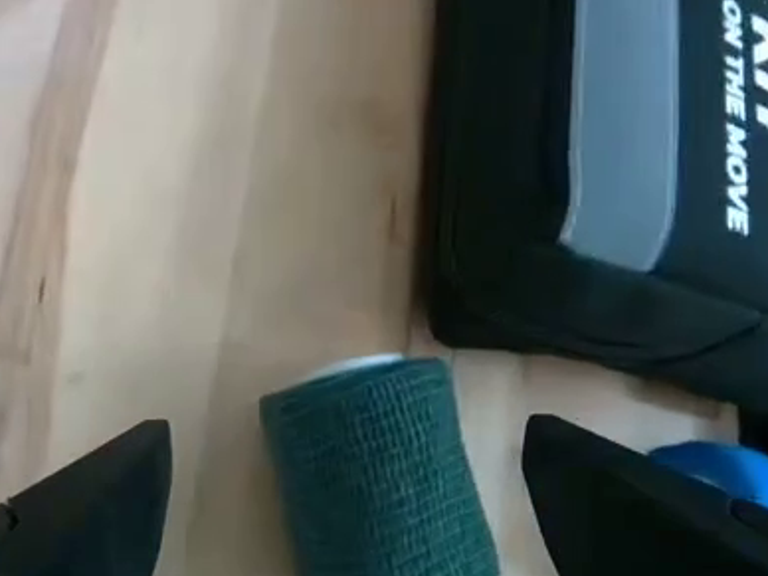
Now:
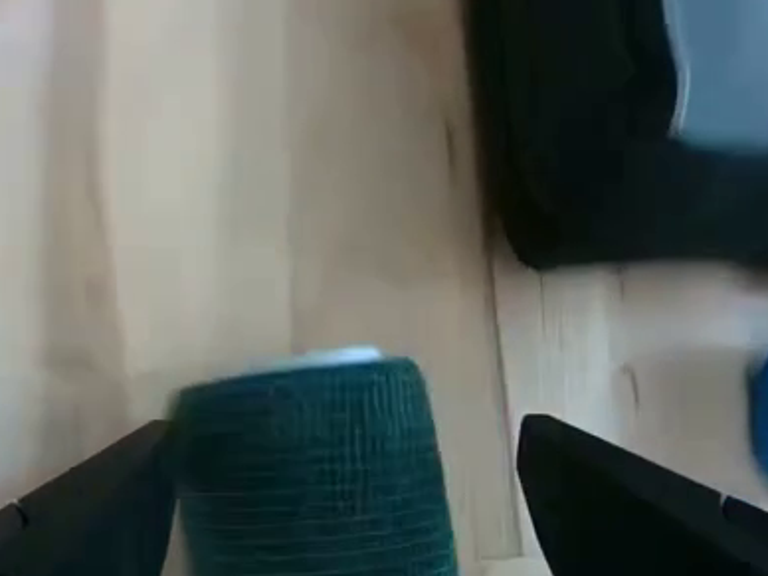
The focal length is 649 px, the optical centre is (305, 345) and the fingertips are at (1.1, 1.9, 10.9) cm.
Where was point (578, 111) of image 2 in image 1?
[494, 211]
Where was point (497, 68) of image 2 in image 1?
[440, 161]
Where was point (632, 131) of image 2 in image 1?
[532, 234]
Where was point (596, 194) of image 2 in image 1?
[497, 285]
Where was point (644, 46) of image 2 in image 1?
[550, 167]
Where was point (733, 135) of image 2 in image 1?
[612, 253]
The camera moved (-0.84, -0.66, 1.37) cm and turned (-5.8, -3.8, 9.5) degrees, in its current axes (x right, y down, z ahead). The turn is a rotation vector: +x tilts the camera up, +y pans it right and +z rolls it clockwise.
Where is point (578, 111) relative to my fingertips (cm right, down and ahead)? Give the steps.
Match in image 1: (494, 211)
Lens distortion: small
Corrected for the turn = (494, 211) rotated by (5.8, 3.8, -9.5) degrees = (516, 102)
Parallax in x = 516 - 578 = -62 px
Pixels from centre = 516 - 305 = 211 px
Depth = (focal length · move right - pixels from centre · move ahead) / parallax = (649 · (-0.84) - 211 · 1.37) / (-62) = (-545.16 - 289.07) / (-62) = -834.23 / (-62) = 13.5 cm
Right of the camera = (x - centre x) · depth / focal length = (578 - 305) · 13.5 / 649 = 5.7 cm
Down from the camera = (y - centre y) · depth / focal length = (111 - 345) · 13.5 / 649 = -4.9 cm
Offset = (right, down, depth) - fingertips = (5.7, -4.9, 13.5) - (1.1, 1.9, 10.9) = (4.6, -6.8, 2.6) cm
Between the fingers? no
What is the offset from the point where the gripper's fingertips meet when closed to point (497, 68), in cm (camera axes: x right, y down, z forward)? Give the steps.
Match in image 1: (440, 161)
Lens distortion: small
Corrected for the turn = (440, 161) rotated by (5.8, 3.8, -9.5) degrees = (452, 60)
Parallax in x = 452 - 497 = -45 px
Pixels from centre = 452 - 305 = 147 px
Depth = (focal length · move right - pixels from centre · move ahead) / parallax = (649 · (-0.84) - 147 · 1.37) / (-45) = (-545.16 - 201.39) / (-45) = -746.55 / (-45) = 16.6 cm
Right of the camera = (x - centre x) · depth / focal length = (497 - 305) · 16.6 / 649 = 4.9 cm
Down from the camera = (y - centre y) · depth / focal length = (68 - 345) · 16.6 / 649 = -7.1 cm
Offset = (right, down, depth) - fingertips = (4.9, -7.1, 16.6) - (1.1, 1.9, 10.9) = (3.8, -9.0, 5.7) cm
Between the fingers? no
